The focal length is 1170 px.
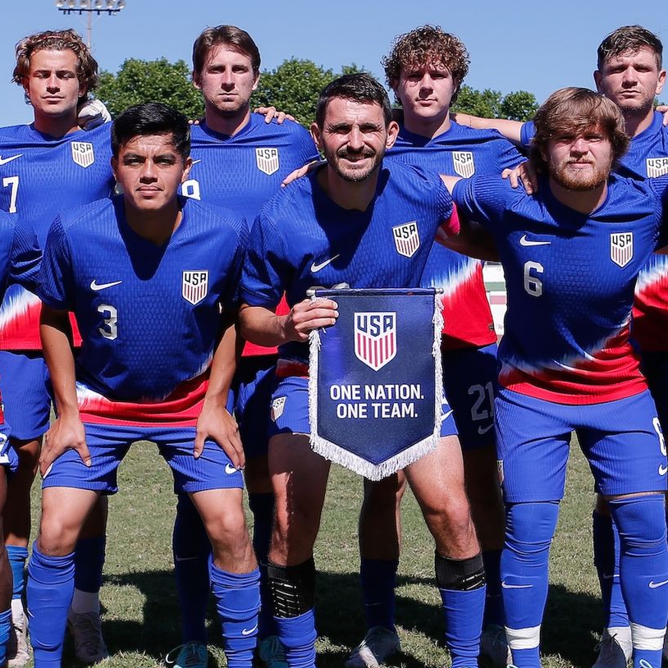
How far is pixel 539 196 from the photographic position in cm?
437

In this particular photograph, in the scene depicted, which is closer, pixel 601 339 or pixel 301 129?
pixel 601 339

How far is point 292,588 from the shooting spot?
4.36 m

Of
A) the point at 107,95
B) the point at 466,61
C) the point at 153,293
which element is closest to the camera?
the point at 153,293

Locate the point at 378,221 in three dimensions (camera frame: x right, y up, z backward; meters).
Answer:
(0.17, 0.42, -4.36)

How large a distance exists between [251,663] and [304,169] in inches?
76.0

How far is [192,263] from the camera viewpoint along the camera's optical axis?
431 centimetres

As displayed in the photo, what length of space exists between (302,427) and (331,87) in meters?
1.26

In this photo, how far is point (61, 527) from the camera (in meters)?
4.22

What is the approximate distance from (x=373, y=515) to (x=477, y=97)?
36.8 m

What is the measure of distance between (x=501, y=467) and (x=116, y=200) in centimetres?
177

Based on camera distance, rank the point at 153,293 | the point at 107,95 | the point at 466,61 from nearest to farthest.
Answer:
1. the point at 153,293
2. the point at 466,61
3. the point at 107,95

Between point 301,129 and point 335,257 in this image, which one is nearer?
point 335,257

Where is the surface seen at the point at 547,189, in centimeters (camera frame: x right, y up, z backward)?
(80, 54, -438)

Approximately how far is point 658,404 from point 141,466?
659cm

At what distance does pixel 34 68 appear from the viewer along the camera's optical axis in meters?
5.02

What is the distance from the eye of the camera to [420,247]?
4450 mm

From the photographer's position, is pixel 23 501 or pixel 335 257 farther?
pixel 23 501

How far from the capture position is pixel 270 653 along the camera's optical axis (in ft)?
16.6

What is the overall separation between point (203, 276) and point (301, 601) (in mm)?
1273

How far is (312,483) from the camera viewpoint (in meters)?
4.25

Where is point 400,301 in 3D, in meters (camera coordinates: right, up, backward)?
(0.24, 0.12, -4.20)

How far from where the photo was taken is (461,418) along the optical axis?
5020 millimetres
